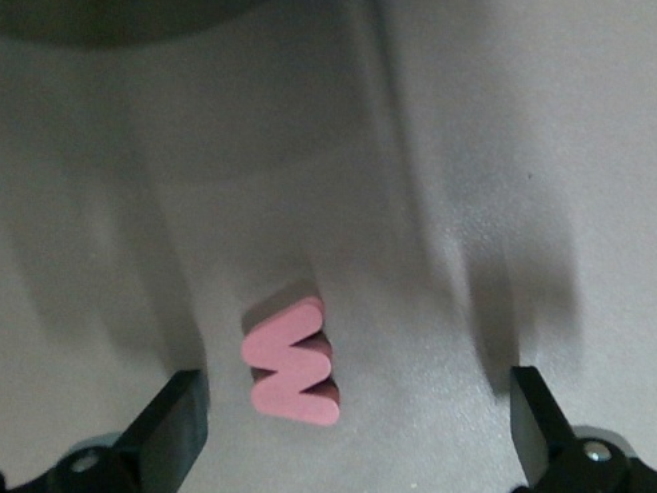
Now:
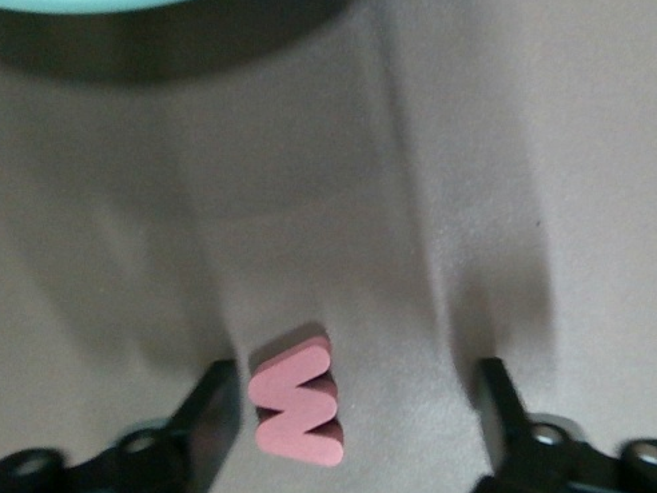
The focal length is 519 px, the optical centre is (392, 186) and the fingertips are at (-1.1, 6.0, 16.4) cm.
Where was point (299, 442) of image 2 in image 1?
[295, 402]
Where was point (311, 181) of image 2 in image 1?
[298, 139]
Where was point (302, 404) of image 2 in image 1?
[296, 363]
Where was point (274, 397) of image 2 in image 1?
[267, 357]
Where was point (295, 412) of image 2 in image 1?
[289, 372]
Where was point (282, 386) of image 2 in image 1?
[275, 346]
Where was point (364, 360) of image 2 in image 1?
[359, 320]
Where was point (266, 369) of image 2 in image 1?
[258, 329]
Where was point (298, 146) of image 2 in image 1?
[283, 104]
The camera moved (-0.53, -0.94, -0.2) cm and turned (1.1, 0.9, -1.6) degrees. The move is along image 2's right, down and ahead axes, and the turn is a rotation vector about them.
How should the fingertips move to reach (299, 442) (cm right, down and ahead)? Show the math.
Match in image 1: (295, 402)
Lens distortion: small
Corrected for the turn = (295, 402) rotated by (-1.1, -0.9, 1.6) degrees = (279, 412)
Shift in y = 412 - 442 = -30 px
Pixels from centre = 412 - 186 = 226 px
Depth = (focal length × move down - pixels from centre × move ahead) / shift = (519 × (-0.94) - 226 × (-0.2)) / (-30) = (-487.86 - (-45.2)) / (-30) = -442.66 / (-30) = 14.8 cm
Right of the camera = (x - centre x) × depth / focal length = (299 - 392) × 14.8 / 519 = -2.7 cm
Down from the camera = (y - centre y) × depth / focal length = (442 - 186) × 14.8 / 519 = 7.3 cm
From the fingertips = (right, down, depth) - fingertips = (-2.7, 7.3, 14.8) - (-1.1, 6.0, 16.4) = (-1.6, 1.3, -1.6) cm
Would closing now pinch that exact spot? maybe
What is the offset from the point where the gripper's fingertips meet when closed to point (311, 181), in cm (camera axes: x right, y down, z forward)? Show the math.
Match in image 1: (298, 139)
Lens distortion: small
Corrected for the turn = (298, 139) rotated by (-1.1, -0.9, 1.6) degrees = (291, 146)
Shift in y = 146 - 181 = -35 px
Pixels from centre = 146 - 186 = -40 px
Depth = (focal length × move down - pixels from centre × move ahead) / shift = (519 × (-0.94) - (-40) × (-0.2)) / (-35) = (-487.86 - 8) / (-35) = -495.86 / (-35) = 14.2 cm
Right of the camera = (x - centre x) × depth / focal length = (311 - 392) × 14.2 / 519 = -2.2 cm
Down from the camera = (y - centre y) × depth / focal length = (181 - 186) × 14.2 / 519 = -0.1 cm
From the fingertips = (right, down, depth) - fingertips = (-2.2, -0.1, 14.2) - (-1.1, 6.0, 16.4) = (-1.1, -6.1, -2.2) cm
Would closing now pinch that exact spot? no
